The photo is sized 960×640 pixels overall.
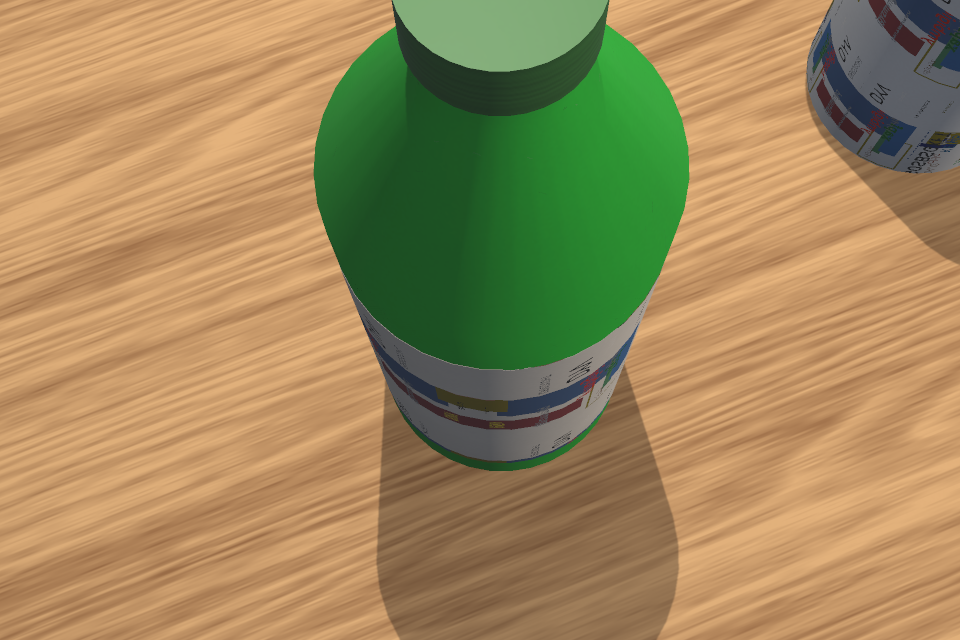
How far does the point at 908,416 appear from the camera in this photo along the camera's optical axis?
0.347m

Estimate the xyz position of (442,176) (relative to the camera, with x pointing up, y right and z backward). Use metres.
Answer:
(0.022, -0.006, -0.184)

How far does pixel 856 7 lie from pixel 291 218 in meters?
0.175

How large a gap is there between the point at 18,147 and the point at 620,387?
204mm

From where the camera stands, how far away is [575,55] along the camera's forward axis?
0.158 m

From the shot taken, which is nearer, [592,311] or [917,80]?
[592,311]

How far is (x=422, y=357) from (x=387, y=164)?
0.053 meters

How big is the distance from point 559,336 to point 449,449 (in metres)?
0.124

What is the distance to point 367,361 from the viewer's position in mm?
355

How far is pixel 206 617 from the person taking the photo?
33.4cm

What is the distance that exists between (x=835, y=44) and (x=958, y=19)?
0.057 metres

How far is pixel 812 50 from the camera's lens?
1.204ft

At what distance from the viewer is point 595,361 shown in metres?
0.244

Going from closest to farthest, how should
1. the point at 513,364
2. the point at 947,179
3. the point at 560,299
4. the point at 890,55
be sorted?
the point at 560,299
the point at 513,364
the point at 890,55
the point at 947,179

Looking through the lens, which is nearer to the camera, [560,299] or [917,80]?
[560,299]

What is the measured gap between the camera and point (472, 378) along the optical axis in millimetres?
236

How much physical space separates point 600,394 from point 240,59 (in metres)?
0.174

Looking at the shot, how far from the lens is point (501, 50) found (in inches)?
6.10

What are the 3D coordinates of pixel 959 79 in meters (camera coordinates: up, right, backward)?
(0.062, 0.124, -0.307)

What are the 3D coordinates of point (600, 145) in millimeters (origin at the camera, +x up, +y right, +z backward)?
(27, 19, -186)

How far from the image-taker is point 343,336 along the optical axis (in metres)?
0.357

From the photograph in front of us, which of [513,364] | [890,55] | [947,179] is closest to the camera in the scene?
[513,364]

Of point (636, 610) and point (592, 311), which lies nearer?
point (592, 311)
